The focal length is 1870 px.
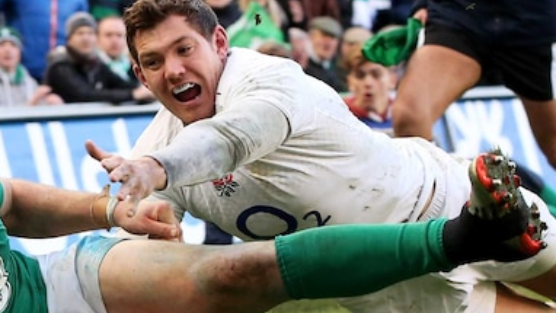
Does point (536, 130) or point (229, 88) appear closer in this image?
point (229, 88)

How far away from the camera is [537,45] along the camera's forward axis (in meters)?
8.47

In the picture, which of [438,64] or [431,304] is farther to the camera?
[438,64]

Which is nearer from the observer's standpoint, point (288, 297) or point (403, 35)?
point (288, 297)

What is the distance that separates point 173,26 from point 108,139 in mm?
7926

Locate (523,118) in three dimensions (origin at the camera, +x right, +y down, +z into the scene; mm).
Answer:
(2085, -321, 16012)

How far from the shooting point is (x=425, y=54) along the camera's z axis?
8.51 meters

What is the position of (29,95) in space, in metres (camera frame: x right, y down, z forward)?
(-1.88, -0.46, 14.14)

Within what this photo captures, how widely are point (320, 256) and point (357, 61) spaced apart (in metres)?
6.79

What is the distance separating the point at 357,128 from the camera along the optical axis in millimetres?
5539

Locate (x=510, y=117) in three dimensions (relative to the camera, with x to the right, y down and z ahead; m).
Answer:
(1.96, -0.33, 15.87)

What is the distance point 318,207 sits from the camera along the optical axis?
551 centimetres

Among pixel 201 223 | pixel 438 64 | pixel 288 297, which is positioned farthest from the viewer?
pixel 201 223

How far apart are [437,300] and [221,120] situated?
3.39 ft

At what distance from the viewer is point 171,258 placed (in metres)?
5.22

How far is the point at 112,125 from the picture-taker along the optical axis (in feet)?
43.5

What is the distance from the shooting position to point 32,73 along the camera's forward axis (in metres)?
14.7

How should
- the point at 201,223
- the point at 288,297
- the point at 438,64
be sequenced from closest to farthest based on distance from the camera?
the point at 288,297
the point at 438,64
the point at 201,223

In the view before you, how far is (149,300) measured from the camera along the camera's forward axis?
17.2 ft

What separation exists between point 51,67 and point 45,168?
1.62 m

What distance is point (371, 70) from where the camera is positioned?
37.6 ft

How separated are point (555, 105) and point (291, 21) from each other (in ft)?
24.3

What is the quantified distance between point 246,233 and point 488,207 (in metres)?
1.27
